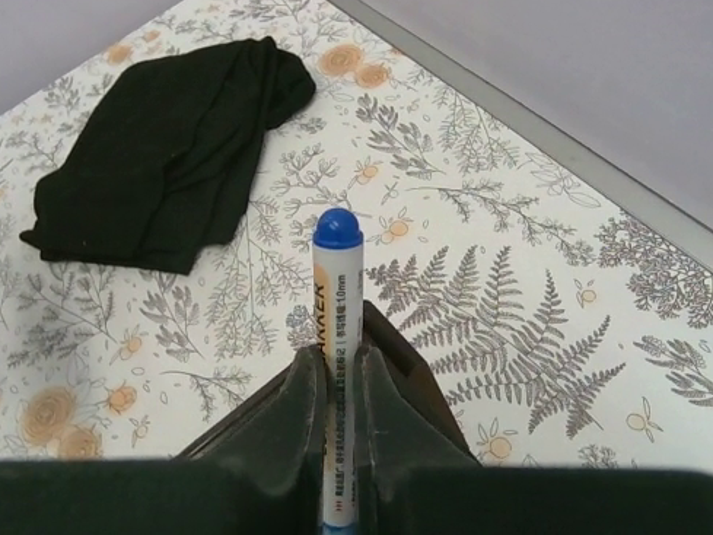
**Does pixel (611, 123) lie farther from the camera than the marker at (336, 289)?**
yes

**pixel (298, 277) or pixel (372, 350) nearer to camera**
pixel (372, 350)

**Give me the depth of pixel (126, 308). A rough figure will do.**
approx. 40 centimeters

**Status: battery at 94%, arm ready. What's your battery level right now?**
94%

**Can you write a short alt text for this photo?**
A gripper holds a blue and white marker upright above a plant-patterned surface with a folded black cloth on it.

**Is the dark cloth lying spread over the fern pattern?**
No, it's off to the upper left, away from the fern.

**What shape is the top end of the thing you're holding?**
Rounded, like a dome

